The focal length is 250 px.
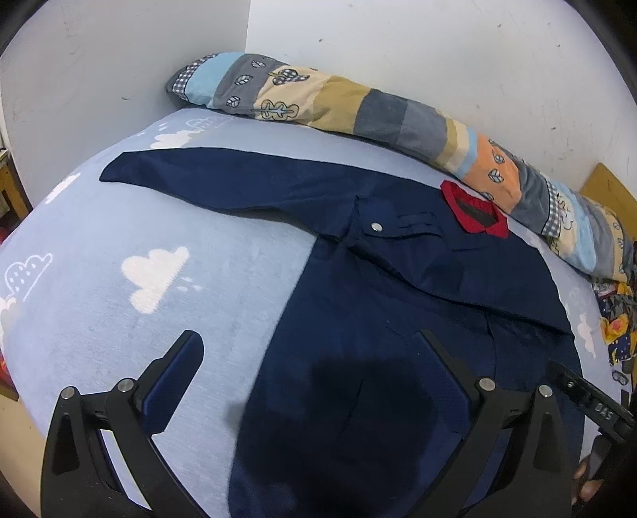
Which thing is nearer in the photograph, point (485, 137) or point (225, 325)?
point (225, 325)

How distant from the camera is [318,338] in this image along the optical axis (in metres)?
0.199

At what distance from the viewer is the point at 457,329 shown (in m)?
0.233

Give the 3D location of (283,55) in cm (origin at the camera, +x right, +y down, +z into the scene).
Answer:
(-10.2, -92.2, 81.3)

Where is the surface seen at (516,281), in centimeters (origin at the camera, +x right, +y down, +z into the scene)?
(36.4, 3.7, 30.7)

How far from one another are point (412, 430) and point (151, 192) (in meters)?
0.472

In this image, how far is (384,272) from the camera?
0.272 meters

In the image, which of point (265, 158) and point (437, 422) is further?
point (265, 158)

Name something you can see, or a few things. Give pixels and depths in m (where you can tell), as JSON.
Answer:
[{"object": "white wall", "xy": [438, 48]}, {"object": "navy shirt", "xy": [398, 318], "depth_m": 0.231}, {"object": "patchwork pillow", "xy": [357, 106], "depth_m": 0.493}, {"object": "light blue sheet", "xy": [120, 248], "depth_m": 0.261}]

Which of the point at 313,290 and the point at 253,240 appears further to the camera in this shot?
the point at 253,240

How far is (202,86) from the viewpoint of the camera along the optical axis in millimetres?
536

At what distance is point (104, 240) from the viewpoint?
26.4 centimetres

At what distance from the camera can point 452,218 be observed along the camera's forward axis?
1.259 feet

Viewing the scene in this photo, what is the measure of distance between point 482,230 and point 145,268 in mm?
546

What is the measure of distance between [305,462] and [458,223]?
427 mm

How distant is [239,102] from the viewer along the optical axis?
1.776 ft

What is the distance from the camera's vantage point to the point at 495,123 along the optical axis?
2.302ft

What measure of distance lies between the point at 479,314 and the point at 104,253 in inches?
19.82
